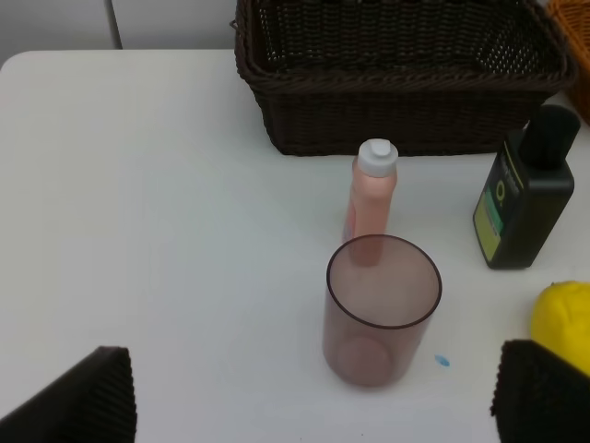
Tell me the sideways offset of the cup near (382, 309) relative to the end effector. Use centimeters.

5.3 cm right

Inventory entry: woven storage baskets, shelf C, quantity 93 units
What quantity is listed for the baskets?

The listed quantity is 93 units.

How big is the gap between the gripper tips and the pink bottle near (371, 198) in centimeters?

28.7 cm

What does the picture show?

A translucent cup, a pink bottle with a pale cap, a dark bottle, a yellow object and a dark woven basket sit on a white surface, with dark gripper fingers at the lower edges.

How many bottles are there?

There are two bottles.

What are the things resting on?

A white tabletop

